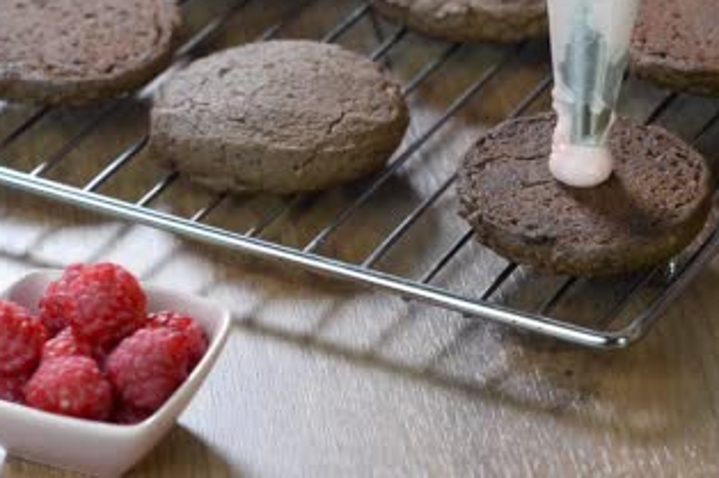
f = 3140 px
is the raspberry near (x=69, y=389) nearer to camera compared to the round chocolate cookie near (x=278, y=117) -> Yes
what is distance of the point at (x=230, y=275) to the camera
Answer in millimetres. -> 947 millimetres
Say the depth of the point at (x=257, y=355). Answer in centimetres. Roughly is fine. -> 91 centimetres
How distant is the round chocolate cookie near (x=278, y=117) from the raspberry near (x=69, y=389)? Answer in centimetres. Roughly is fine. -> 16 centimetres
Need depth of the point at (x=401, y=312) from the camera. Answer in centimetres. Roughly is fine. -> 93 centimetres
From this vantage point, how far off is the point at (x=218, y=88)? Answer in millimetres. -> 991 millimetres
